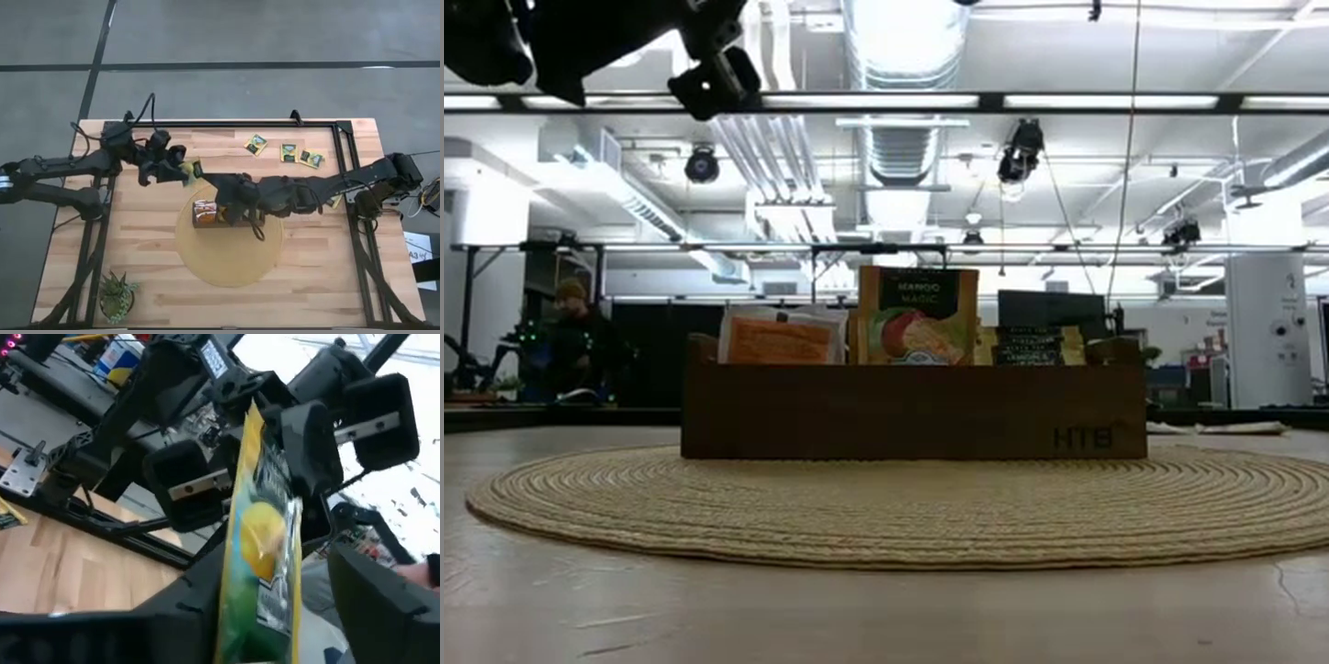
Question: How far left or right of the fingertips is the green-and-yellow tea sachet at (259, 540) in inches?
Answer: 0.4 left

